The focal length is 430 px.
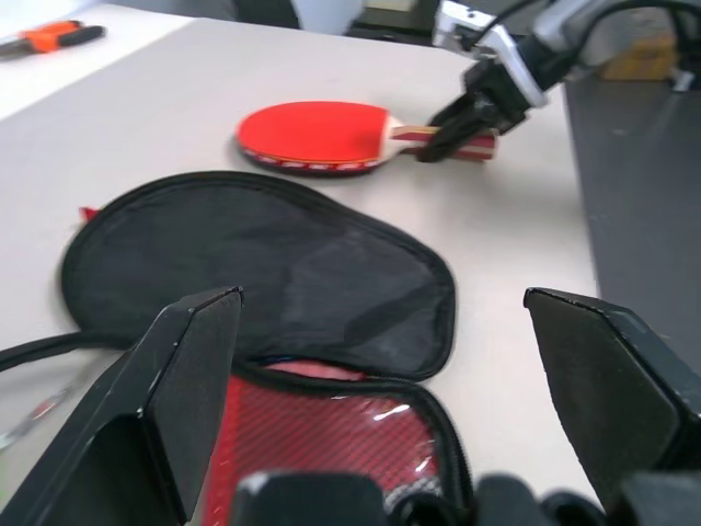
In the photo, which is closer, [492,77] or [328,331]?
[328,331]

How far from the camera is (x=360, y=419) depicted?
224mm

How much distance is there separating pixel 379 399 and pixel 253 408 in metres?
0.066

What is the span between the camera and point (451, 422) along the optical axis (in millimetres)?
219

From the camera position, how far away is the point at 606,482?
72mm

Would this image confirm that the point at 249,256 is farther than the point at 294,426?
Yes

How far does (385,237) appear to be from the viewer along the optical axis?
32.4 cm

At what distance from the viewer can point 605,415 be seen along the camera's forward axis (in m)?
0.073

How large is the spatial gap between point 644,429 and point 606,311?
20 millimetres

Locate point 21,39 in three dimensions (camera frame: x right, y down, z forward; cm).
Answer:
(-45.9, -30.9, 59.6)

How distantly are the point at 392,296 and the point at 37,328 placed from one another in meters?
0.219

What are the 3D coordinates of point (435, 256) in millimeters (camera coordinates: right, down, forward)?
(59, -4, 309)

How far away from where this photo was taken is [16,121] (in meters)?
0.448

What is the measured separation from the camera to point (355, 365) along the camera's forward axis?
0.242 m

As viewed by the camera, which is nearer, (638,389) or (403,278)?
(638,389)

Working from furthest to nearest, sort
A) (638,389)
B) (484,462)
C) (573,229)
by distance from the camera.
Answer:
(573,229) → (484,462) → (638,389)

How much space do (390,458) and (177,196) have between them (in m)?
0.257

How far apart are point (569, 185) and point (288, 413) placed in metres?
0.324

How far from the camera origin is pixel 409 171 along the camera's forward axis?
40.2 centimetres

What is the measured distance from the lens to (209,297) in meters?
0.090

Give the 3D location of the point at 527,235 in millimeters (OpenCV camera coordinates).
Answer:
(140, -22, 345)

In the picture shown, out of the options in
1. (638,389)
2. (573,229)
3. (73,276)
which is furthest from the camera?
(573,229)

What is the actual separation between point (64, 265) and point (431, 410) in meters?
0.251
